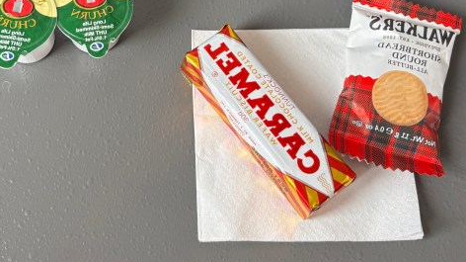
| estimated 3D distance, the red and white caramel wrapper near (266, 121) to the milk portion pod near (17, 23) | 5.2 inches |
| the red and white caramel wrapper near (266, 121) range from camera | 15.3 inches |
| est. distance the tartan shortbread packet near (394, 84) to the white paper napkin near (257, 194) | 3.6 inches |
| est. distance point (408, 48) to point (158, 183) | 5.8 inches |
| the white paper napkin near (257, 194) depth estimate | 15.6 inches |
